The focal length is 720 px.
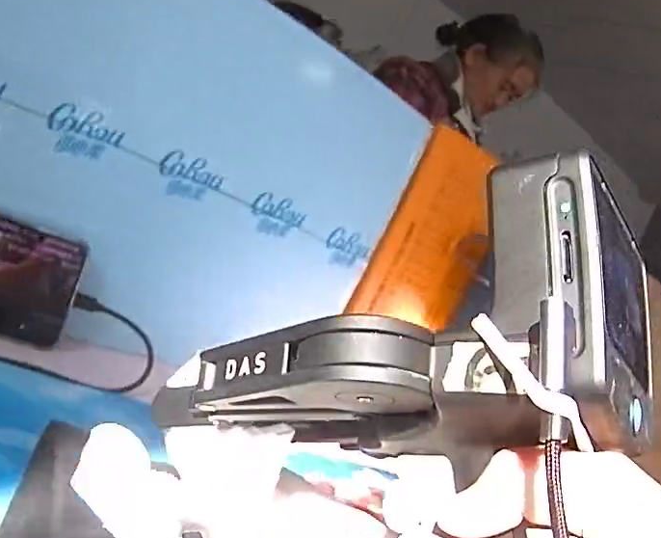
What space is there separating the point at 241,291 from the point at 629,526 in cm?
40.7

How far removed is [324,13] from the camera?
4.30 metres

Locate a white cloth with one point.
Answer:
[129, 484]

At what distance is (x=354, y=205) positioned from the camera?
598 millimetres

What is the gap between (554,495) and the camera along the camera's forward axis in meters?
0.18

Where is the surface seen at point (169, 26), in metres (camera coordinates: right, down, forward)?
(-0.096, -0.157, 0.439)

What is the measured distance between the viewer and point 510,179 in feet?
0.71

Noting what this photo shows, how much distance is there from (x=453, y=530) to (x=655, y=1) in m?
3.61

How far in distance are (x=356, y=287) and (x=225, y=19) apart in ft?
0.89

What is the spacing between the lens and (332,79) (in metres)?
0.54

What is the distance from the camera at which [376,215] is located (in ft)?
2.03

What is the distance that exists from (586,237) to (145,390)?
0.33 metres

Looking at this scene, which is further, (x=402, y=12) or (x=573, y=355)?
(x=402, y=12)

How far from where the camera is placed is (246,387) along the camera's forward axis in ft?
0.67

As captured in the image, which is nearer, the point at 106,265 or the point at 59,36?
the point at 59,36

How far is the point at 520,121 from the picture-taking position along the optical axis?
5.25m

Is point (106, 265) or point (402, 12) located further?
point (402, 12)

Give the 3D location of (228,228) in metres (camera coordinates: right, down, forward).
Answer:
(-0.073, -0.030, 0.523)
